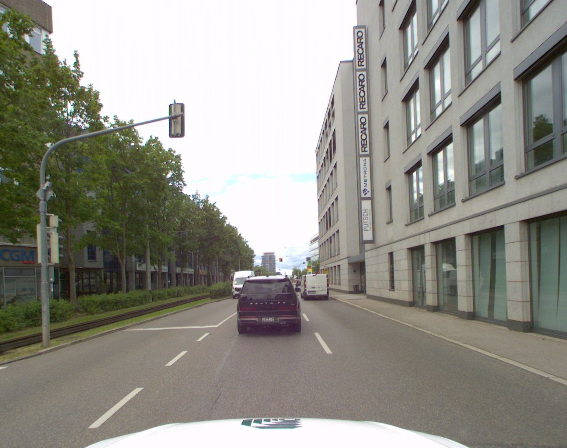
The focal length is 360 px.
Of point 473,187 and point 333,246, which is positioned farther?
point 333,246

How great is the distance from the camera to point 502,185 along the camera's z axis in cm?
1031

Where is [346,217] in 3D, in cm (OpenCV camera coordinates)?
(558, -41, 3329)

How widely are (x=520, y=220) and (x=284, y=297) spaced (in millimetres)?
6254

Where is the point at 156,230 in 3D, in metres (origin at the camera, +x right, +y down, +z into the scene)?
(-11.13, 0.59, 31.26)

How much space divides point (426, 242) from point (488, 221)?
4548mm

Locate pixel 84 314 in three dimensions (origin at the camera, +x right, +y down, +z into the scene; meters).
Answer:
(-10.87, 4.85, 18.64)

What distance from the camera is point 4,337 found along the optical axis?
40.2ft

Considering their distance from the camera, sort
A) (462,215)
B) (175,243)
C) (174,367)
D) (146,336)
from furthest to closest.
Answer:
1. (175,243)
2. (462,215)
3. (146,336)
4. (174,367)

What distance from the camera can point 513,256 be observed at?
967cm

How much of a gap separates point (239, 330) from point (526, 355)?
673 centimetres

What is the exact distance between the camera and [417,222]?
1626 cm

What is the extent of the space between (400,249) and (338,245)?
20.6 m

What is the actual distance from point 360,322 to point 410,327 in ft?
6.37

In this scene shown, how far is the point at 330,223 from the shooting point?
42.3 meters

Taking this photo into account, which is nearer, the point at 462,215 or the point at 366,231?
the point at 462,215

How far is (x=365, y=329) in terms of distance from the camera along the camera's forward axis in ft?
35.3

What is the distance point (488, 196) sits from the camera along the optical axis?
35.9 feet

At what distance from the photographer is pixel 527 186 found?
930 cm

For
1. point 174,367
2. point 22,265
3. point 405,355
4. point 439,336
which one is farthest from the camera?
point 22,265

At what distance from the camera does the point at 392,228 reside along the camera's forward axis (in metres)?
19.7

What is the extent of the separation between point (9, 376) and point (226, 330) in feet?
19.6

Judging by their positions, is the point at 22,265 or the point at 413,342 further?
the point at 22,265
